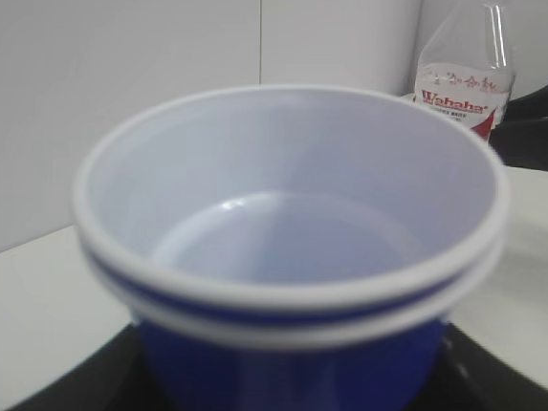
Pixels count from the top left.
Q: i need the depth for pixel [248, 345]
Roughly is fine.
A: 6 cm
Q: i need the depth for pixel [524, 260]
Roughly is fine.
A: 41 cm
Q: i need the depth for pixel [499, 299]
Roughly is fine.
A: 37 cm
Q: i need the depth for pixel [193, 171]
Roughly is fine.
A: 11 cm
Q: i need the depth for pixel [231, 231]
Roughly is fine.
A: 12 cm
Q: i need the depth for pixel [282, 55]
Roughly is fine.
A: 54 cm
